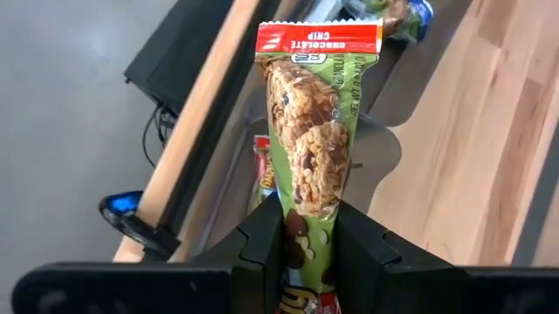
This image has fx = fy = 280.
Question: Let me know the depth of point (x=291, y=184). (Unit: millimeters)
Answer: 86 millimeters

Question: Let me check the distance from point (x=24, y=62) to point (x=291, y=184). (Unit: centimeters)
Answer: 143.8 centimeters

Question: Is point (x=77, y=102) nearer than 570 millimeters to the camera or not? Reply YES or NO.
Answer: NO

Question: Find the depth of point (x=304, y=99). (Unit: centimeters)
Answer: 8.3 centimeters

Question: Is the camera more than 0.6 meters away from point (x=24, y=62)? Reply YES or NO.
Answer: YES

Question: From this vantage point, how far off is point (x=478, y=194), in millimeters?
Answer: 342 millimeters

